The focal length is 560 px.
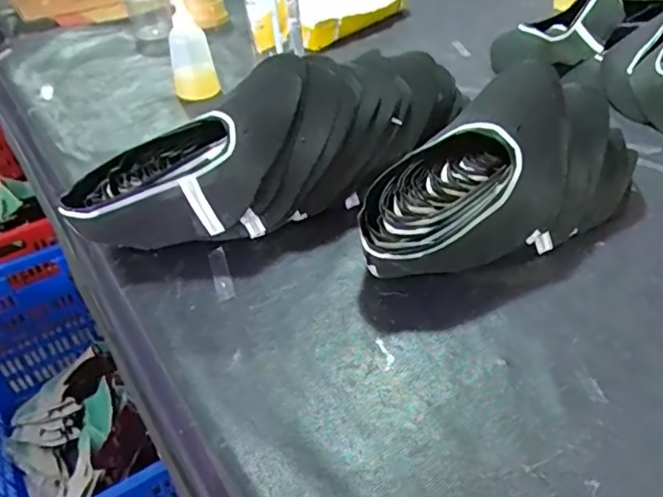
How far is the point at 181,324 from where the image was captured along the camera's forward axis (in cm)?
50.4

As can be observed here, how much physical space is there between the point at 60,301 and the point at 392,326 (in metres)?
1.136

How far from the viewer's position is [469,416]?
409mm

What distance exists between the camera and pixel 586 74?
0.836m

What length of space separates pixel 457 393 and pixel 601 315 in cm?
16.0

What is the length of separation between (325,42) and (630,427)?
2.680ft

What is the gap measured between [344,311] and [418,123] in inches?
10.25

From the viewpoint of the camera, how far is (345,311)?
50.7 cm

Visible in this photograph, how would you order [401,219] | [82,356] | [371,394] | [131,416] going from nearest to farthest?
[371,394] < [401,219] < [131,416] < [82,356]

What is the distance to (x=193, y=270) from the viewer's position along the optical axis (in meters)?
0.576

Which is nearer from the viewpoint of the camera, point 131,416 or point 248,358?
point 248,358

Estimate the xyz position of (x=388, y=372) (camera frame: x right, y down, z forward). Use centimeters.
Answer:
(4.6, 10.0, 44.9)

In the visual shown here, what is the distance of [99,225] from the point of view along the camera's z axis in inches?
21.95

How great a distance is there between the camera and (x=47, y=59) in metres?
1.040

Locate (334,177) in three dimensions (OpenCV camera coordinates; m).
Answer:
(0.003, -0.075, 0.593)

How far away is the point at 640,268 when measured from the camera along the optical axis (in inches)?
20.39

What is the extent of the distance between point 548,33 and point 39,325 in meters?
1.277

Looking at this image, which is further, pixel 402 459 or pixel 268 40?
pixel 268 40

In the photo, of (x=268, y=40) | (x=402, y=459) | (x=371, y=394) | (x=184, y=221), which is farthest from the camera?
(x=268, y=40)

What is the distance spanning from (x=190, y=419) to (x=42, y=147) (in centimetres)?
53.0

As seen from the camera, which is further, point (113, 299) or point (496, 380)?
point (113, 299)

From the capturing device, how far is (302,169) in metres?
0.565

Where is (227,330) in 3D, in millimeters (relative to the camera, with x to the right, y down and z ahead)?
(-89, 71, 491)
